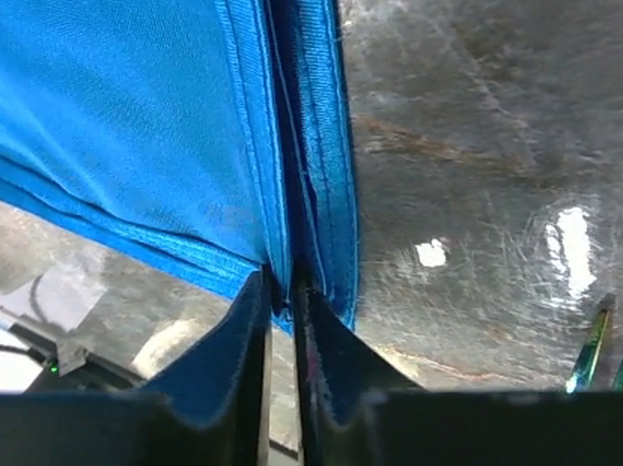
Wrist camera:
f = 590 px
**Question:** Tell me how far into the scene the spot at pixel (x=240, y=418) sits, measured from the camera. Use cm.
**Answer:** 7.3

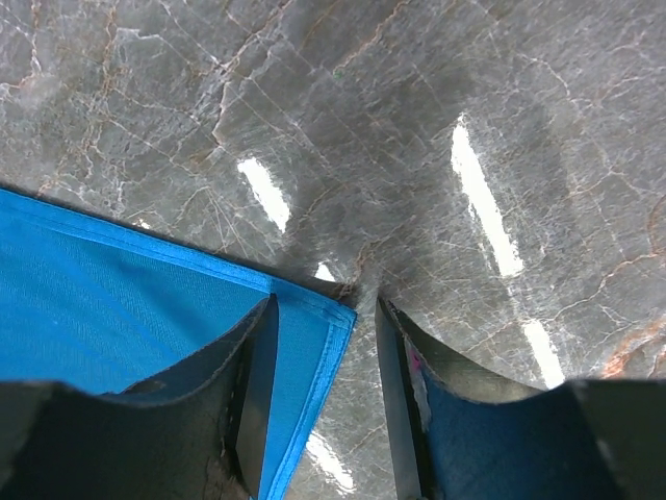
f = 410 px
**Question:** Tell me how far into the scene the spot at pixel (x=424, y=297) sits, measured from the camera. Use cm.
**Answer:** 14.8

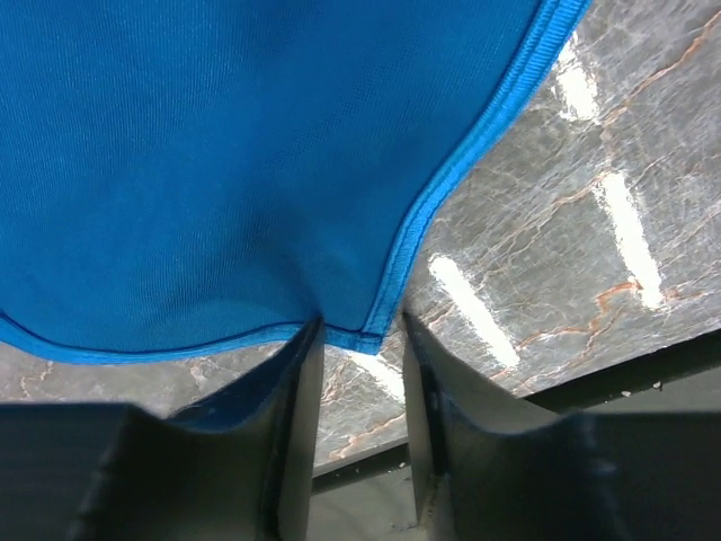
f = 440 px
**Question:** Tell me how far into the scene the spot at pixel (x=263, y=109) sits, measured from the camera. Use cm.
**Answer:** 10.2

